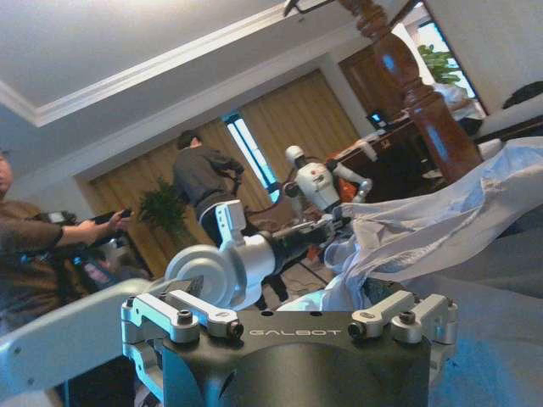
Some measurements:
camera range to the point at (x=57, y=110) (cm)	312.4
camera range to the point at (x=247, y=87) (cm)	451.1
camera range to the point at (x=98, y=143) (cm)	409.6
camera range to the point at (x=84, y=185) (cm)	425.3
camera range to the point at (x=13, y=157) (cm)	336.0
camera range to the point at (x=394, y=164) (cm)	351.5
